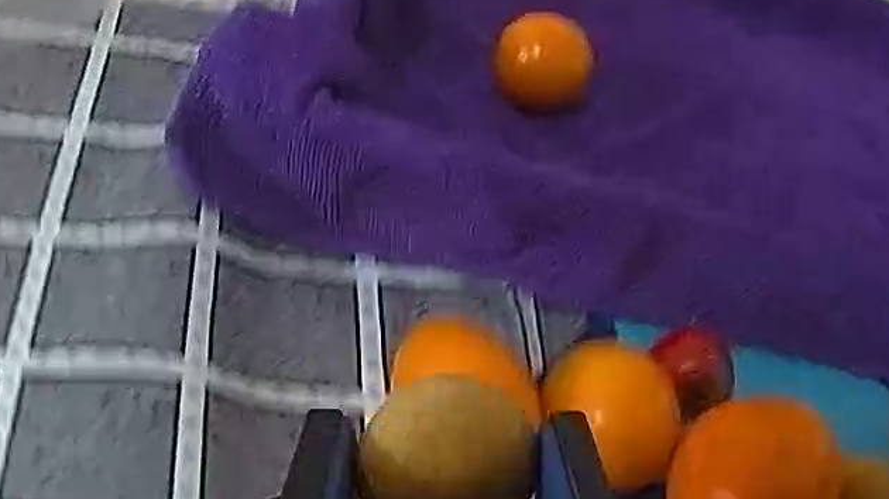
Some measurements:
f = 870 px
Sharing only one half of the picture, left or right, which half would mostly show the purple towel @ [735, 175]? Right
Tapping the purple towel @ [735, 175] on its right edge sends it which way, toward the centre or away from the centre of the image? Toward the centre
